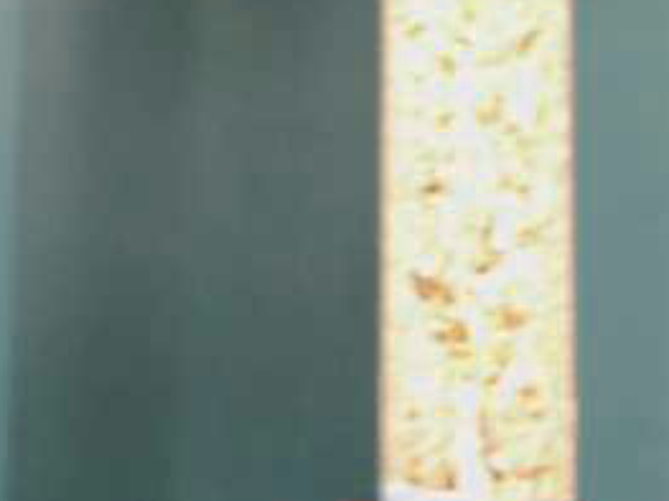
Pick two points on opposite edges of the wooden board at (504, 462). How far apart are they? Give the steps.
Physical span ≈ 1.8 cm
Edge pixels: (379, 464), (572, 461)
Apparent span = √((572 − 379)² + (464 − 461)²) = 193 px
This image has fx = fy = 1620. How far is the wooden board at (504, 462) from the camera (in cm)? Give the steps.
Distance from the camera = focal length × physical span ÷ apparent span = 1620 × 1.8 ÷ 193 = 15.1 cm
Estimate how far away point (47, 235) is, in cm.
18.8
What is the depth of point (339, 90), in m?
0.191
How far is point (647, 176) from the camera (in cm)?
19.1
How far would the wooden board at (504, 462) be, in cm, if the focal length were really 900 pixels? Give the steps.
Distance from the camera = focal length × physical span ÷ apparent span = 900 × 1.8 ÷ 193 = 8.4 cm
